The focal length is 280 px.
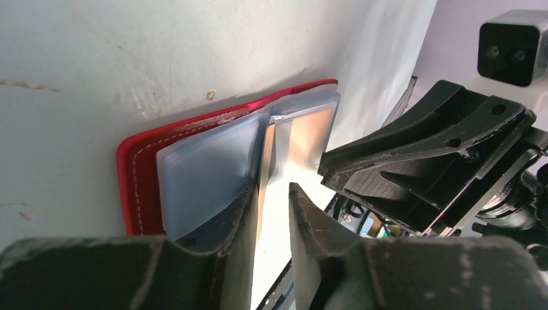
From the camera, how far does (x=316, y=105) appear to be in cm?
15.4

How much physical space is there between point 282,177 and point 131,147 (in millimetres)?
94

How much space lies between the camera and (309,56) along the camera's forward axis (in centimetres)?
16.1

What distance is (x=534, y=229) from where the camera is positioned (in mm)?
237

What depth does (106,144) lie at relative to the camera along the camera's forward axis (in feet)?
0.259

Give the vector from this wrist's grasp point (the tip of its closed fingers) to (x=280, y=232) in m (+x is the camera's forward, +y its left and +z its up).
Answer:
(0.070, -0.006, -0.042)

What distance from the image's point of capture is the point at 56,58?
61mm

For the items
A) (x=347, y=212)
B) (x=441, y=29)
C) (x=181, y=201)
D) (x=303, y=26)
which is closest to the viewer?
(x=181, y=201)

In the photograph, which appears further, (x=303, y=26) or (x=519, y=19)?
(x=519, y=19)

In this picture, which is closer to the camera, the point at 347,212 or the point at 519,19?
the point at 519,19

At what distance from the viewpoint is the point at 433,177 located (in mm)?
189

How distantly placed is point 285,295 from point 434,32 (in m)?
0.567

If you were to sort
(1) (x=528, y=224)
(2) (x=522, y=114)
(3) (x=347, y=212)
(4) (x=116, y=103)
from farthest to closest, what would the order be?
(3) (x=347, y=212), (1) (x=528, y=224), (2) (x=522, y=114), (4) (x=116, y=103)

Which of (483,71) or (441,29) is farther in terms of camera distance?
(441,29)

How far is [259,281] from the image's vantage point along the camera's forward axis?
0.821 ft

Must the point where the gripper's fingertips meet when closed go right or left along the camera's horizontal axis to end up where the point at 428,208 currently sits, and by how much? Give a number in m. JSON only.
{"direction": "right", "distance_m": 0.107}

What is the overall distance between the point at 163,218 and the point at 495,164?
0.659 ft

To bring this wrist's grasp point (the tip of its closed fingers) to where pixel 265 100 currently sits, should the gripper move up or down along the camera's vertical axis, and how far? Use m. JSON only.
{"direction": "up", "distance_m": 0.045}

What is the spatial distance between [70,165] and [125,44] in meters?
0.035

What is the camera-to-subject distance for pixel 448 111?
19.8 cm

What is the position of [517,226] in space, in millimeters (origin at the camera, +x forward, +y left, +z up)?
(236, -207, -60)

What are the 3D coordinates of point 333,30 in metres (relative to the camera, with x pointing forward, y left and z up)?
(0.175, -0.037, 0.080)

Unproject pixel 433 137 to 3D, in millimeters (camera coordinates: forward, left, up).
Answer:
(178, -102, 12)

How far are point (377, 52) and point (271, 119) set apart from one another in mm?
202

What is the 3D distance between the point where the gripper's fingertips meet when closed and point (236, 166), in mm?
33

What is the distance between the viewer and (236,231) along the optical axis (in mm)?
82

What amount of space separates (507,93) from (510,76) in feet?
0.039
